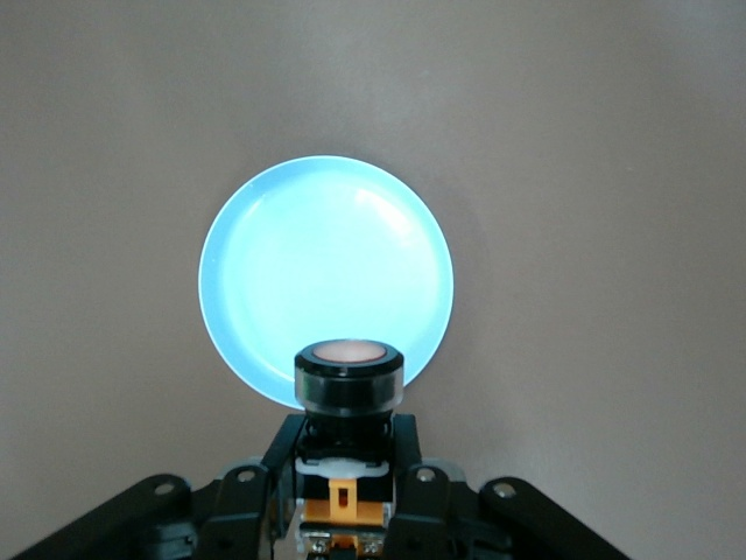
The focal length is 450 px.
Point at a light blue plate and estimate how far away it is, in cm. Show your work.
Pixel: (324, 250)
Edge pixels: (201, 305), (446, 249)
Size in pixels = √((446 − 201)² + (305 − 249)²) = 251 px
Actual size ≈ 18.5 cm
Depth = focal length × actual size / size in pixels = 450 × 18.5 / 251 = 33.2 cm
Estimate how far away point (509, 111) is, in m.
0.332
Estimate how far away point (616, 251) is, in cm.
33.4
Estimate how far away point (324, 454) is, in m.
0.132
